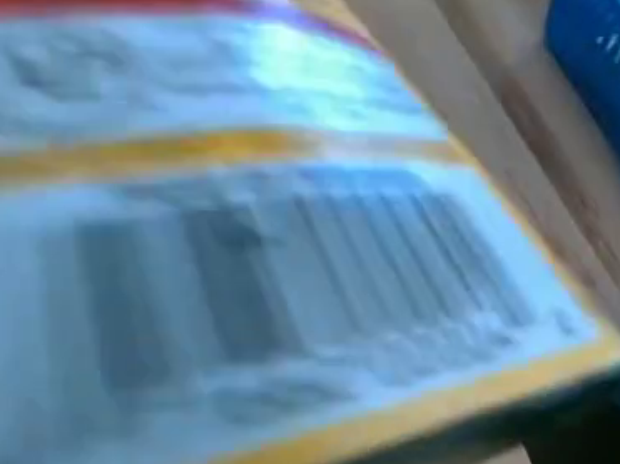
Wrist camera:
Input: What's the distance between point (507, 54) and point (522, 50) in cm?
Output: 0.9
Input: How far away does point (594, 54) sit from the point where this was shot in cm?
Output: 24.3
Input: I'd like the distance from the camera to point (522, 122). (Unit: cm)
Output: 25.6
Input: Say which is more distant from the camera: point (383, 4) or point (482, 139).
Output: point (383, 4)
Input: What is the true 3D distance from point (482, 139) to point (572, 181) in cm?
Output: 4.5
